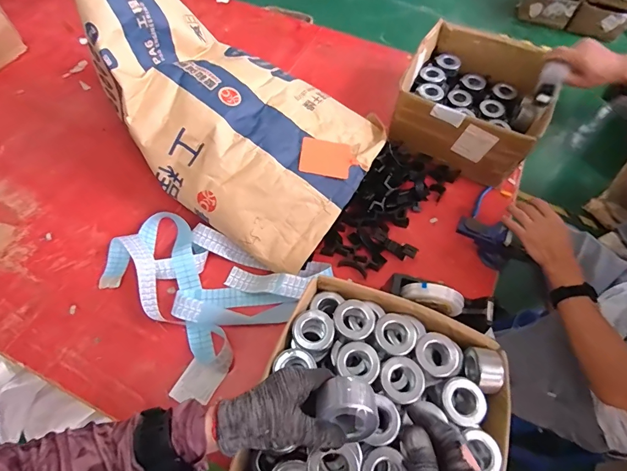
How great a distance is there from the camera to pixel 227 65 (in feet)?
2.668

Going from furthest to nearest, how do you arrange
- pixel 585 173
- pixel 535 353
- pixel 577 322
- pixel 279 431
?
1. pixel 585 173
2. pixel 535 353
3. pixel 577 322
4. pixel 279 431

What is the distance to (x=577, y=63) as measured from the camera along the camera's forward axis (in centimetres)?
69.5

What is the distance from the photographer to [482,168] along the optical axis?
2.943 feet

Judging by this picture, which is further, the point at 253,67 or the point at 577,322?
the point at 253,67

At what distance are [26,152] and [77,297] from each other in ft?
1.438

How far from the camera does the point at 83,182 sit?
916mm

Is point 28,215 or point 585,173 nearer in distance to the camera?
point 28,215

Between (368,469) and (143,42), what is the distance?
0.835 m

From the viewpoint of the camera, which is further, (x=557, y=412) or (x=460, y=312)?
(x=557, y=412)

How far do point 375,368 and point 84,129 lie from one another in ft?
3.043

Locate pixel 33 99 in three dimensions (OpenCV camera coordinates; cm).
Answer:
(-75.7, -36.6, 100.9)

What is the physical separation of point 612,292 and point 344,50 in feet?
3.213

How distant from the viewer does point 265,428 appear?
35.5cm

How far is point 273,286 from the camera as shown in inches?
29.09

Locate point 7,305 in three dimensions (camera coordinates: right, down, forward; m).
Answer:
(-0.617, 0.140, 0.753)

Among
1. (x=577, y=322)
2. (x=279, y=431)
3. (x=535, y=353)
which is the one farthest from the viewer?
(x=535, y=353)

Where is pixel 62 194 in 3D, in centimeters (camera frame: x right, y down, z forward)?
(-60.3, -9.8, 89.8)

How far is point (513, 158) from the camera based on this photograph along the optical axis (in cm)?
81.6

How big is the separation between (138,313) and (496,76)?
1.050 meters

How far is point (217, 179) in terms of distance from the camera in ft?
2.455

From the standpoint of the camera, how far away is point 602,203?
5.842 feet

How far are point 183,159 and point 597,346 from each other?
810mm
